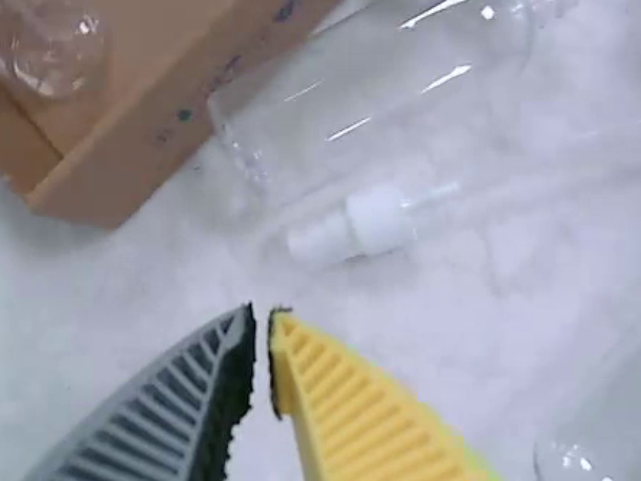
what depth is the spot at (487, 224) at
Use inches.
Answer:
Around 8.8 inches.
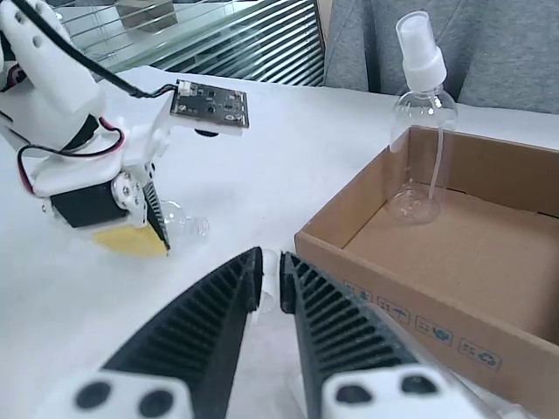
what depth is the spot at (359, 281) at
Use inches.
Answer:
Around 8.7 inches.
